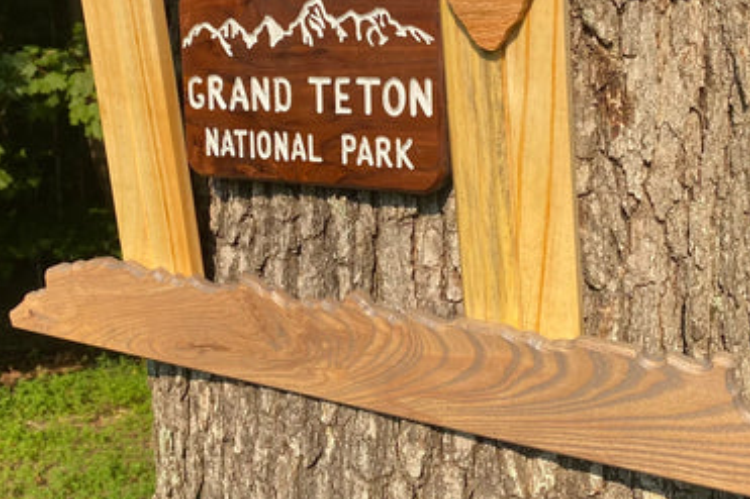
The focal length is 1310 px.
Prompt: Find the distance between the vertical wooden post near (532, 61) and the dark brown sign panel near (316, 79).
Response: ~11.6 centimeters

